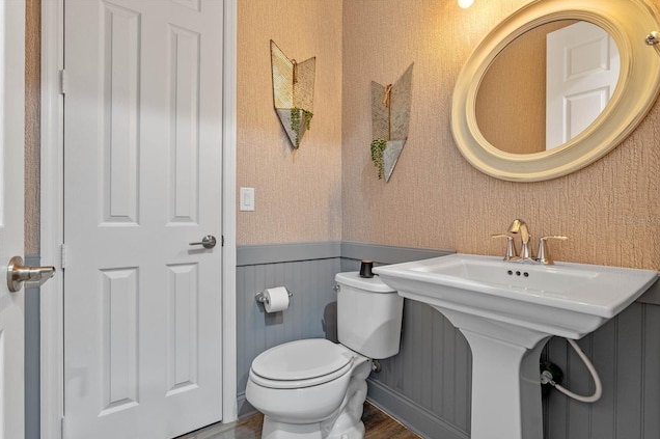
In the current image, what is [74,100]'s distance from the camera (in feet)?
4.23

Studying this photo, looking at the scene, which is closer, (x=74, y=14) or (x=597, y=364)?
(x=597, y=364)

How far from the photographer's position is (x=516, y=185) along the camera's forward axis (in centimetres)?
124

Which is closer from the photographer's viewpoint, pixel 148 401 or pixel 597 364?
pixel 597 364

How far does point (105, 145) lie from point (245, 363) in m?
1.19

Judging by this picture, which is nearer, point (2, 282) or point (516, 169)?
point (2, 282)

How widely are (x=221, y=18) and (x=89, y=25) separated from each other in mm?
563

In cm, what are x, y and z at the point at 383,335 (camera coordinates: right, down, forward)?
(25, 53, 153)

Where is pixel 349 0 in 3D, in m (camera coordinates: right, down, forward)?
(0.12, -1.31, 2.00)

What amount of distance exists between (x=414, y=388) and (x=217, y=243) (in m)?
1.18

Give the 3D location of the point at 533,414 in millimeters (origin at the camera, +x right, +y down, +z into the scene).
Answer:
(625, 598, 1019)

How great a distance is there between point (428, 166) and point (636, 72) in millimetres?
746

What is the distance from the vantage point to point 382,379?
177cm

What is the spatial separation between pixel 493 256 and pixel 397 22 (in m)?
1.25

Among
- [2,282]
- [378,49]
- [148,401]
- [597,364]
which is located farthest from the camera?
[378,49]

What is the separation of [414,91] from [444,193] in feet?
1.73

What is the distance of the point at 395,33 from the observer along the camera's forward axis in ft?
5.61

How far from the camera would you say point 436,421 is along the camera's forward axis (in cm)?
148

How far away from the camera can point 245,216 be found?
5.60ft

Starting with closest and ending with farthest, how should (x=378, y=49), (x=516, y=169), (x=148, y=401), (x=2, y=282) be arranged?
1. (x=2, y=282)
2. (x=516, y=169)
3. (x=148, y=401)
4. (x=378, y=49)

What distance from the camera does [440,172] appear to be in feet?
4.90

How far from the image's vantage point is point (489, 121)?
1.33 meters

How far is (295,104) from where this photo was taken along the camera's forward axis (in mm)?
1840
